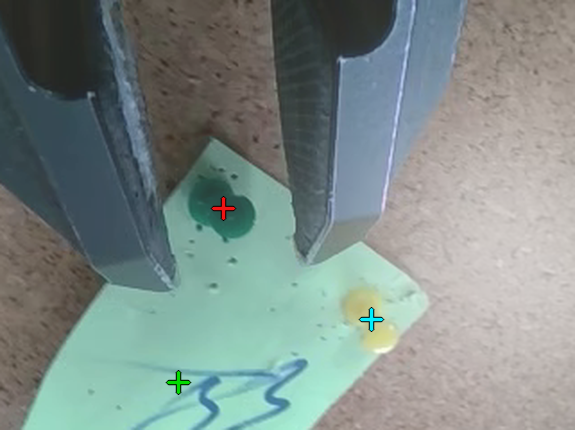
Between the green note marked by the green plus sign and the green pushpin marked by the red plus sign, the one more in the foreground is the green pushpin.
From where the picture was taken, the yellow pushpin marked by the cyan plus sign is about thirteen centimetres away.
